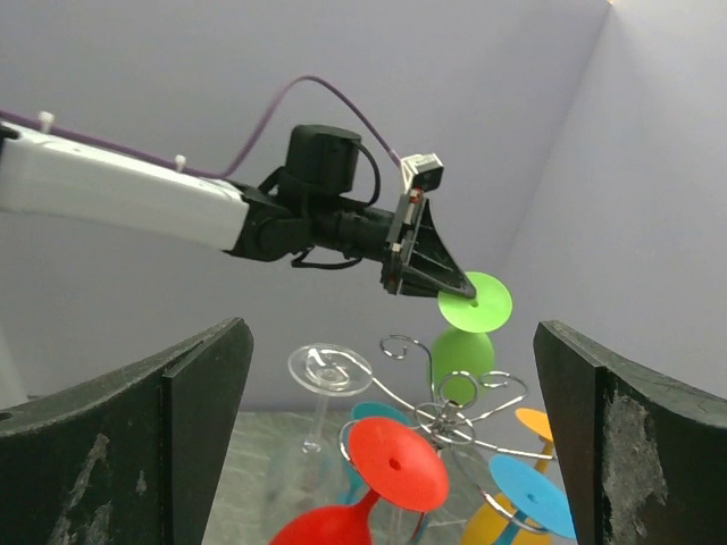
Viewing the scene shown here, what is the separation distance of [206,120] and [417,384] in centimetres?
66.6

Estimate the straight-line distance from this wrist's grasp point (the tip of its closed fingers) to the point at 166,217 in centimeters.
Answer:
31.5

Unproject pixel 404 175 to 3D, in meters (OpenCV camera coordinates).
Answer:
(0.047, -0.108, 0.545)

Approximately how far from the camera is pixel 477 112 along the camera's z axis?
33.06 inches

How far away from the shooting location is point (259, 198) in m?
0.467

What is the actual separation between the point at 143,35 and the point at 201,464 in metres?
0.636

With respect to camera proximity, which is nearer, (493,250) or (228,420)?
(228,420)

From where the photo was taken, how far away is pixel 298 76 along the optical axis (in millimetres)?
699

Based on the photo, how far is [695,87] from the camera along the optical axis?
70.0 cm

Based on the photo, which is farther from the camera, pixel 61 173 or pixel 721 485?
pixel 61 173

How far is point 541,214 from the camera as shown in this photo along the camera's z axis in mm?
947

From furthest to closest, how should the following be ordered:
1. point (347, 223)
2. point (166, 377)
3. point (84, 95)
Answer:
point (84, 95) > point (347, 223) > point (166, 377)

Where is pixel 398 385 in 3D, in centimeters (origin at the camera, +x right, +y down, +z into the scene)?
(7.4, 23.6, 103.1)

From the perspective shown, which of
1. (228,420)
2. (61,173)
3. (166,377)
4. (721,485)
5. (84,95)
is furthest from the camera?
(84,95)

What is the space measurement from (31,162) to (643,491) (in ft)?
1.264

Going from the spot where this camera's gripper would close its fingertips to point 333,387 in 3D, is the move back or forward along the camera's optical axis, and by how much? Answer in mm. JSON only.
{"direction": "forward", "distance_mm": 242}

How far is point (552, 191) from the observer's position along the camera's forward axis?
0.927m

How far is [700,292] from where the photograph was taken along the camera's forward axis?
65.8 cm

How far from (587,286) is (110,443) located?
2.815 feet

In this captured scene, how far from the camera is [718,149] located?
0.659 m

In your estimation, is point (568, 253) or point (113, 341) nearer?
point (113, 341)

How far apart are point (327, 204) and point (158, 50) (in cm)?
31.6

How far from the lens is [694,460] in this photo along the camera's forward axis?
0.062 meters

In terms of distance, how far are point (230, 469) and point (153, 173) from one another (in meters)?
0.496

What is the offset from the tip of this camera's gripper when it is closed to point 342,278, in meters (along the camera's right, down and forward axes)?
(-0.043, -0.007, 0.716)

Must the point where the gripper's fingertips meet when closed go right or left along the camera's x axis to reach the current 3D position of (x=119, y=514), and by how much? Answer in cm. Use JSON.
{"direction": "left", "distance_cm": 5.0}

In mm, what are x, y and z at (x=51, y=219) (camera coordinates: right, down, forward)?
(-390, -67, 655)
